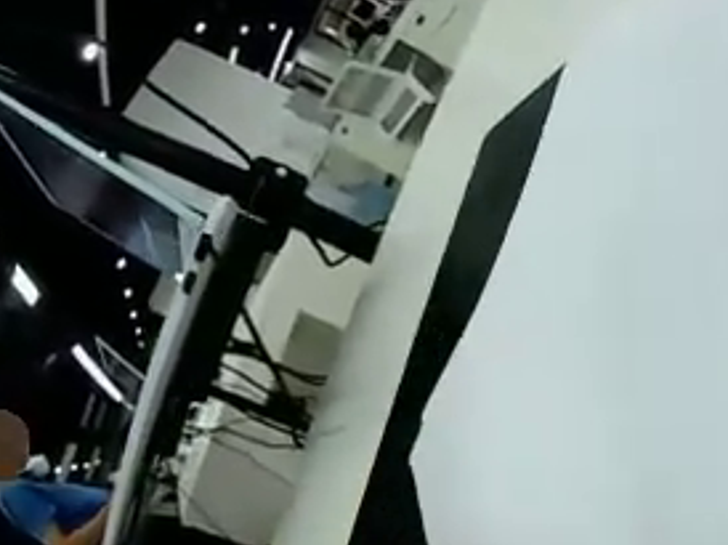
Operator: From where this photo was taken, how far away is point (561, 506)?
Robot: 11.8 cm
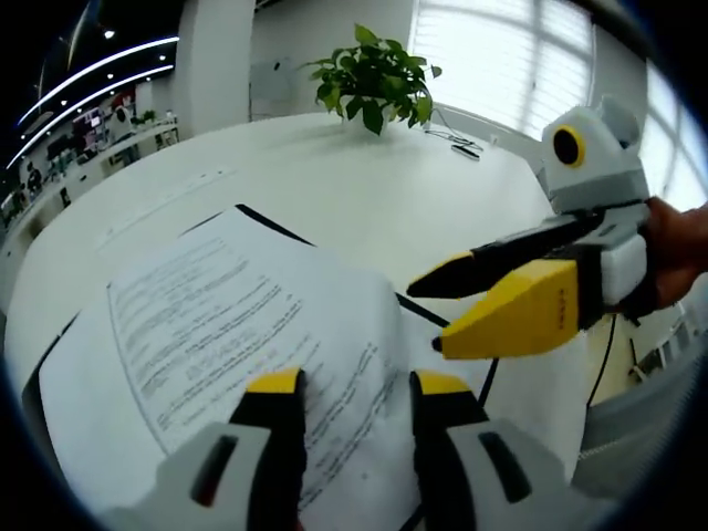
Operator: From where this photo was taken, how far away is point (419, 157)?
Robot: 51.9 cm
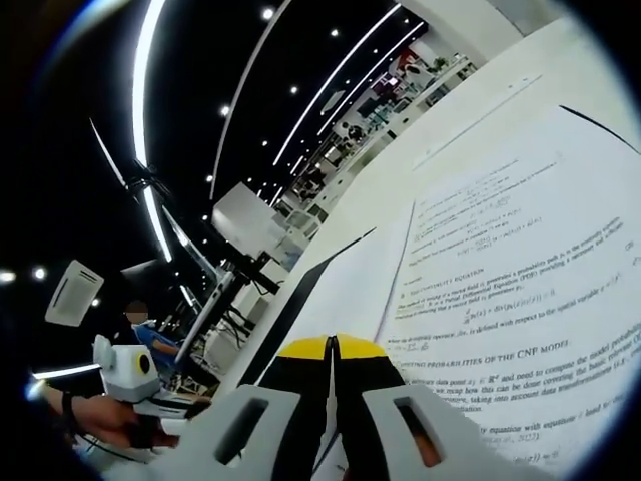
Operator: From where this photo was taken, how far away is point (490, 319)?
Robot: 6.5 cm
